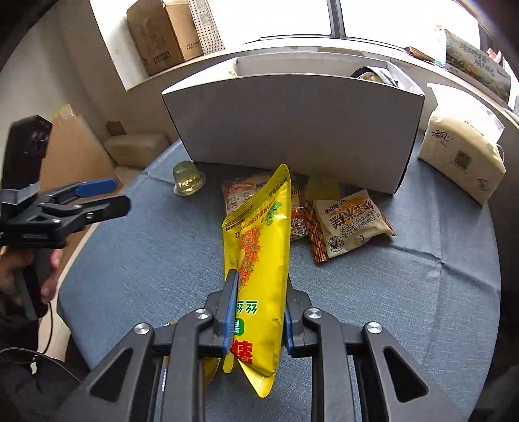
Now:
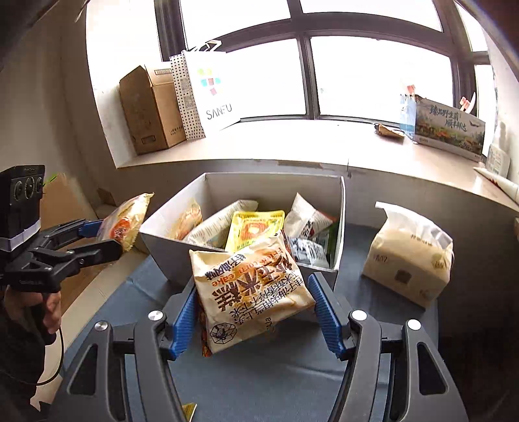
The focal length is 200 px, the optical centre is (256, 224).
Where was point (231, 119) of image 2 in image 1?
[251, 36]
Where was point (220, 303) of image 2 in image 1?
moved
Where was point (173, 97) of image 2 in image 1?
[188, 15]
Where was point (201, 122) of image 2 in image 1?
[220, 36]
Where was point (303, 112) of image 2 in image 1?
[328, 32]
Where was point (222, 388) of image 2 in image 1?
hidden
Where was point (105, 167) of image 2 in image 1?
[113, 96]
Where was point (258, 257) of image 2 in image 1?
moved
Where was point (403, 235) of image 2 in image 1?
[457, 118]
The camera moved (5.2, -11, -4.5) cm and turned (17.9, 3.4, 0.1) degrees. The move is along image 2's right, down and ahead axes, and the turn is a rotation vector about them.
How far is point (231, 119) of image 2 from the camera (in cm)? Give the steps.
Match in image 1: (251, 36)
Lens distortion: too large to triangulate
Depth ≈ 88.2 cm
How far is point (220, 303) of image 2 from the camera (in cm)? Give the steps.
Match in image 1: it moved, so can't triangulate
Depth ≈ 9.2 cm
